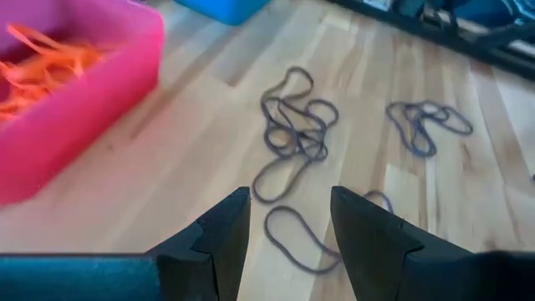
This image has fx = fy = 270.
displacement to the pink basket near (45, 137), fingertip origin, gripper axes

15.1 cm left; 0.7 cm up; 6.5 cm forward.

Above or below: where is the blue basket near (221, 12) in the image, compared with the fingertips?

Above.

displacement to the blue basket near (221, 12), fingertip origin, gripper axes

7.6 cm left; 10.9 cm up; 31.3 cm forward.

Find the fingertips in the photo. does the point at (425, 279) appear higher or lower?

Lower.

